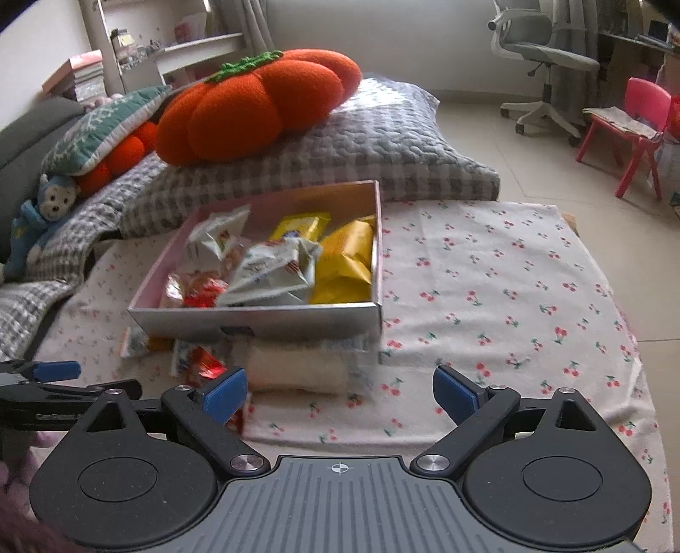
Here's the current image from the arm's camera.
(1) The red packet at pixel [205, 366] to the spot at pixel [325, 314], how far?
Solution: Around 0.102 m.
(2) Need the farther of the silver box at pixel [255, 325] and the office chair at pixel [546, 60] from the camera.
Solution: The office chair.
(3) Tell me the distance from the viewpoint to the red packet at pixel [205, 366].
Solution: Around 0.225 m.
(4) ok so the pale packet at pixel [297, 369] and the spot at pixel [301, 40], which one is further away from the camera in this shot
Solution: The spot at pixel [301, 40].
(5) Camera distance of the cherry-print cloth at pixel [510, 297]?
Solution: Around 0.269 m.
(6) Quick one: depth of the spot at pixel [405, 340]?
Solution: Around 0.259 m.
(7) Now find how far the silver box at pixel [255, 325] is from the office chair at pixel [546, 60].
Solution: Around 1.693 m.
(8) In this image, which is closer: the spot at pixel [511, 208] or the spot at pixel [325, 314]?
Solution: The spot at pixel [325, 314].
